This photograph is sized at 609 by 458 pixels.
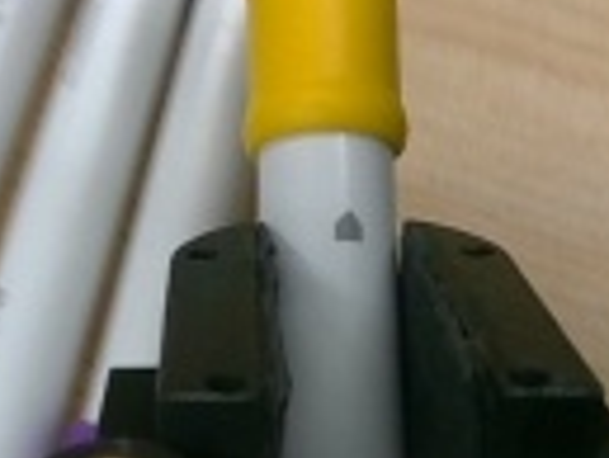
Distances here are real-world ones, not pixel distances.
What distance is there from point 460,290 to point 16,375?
7.7 centimetres

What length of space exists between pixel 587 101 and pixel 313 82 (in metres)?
0.073

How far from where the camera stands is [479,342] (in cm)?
8.1

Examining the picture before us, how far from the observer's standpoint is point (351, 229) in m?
0.101

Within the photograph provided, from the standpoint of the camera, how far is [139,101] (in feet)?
0.506

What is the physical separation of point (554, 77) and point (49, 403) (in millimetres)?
92

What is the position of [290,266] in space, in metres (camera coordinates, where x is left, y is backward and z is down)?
(0.002, -0.103, 0.004)

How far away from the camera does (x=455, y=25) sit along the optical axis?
16.8 centimetres

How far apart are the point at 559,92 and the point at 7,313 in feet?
0.299

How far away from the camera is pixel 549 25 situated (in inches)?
6.61

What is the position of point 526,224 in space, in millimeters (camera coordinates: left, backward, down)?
(-33, -158, -1)

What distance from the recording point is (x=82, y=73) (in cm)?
15.1

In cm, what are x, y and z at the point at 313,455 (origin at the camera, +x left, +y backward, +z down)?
(-0.1, -9.4, 2.1)

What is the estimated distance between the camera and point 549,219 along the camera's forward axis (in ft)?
0.518

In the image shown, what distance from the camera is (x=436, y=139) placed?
0.162m

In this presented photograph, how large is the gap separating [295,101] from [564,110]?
0.233ft

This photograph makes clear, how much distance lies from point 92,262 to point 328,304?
0.060 meters

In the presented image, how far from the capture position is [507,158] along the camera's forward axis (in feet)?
0.528
